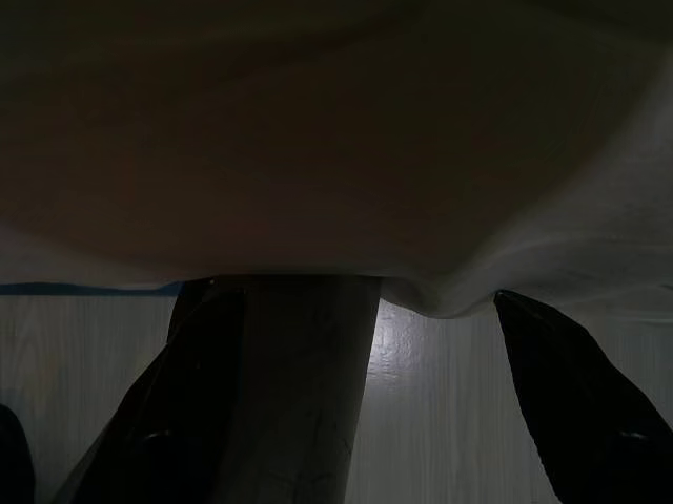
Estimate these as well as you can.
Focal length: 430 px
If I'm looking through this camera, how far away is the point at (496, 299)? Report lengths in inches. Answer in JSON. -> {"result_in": 4.3}
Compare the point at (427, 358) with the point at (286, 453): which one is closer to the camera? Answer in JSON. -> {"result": "point at (286, 453)"}
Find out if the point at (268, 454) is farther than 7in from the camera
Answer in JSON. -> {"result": false}
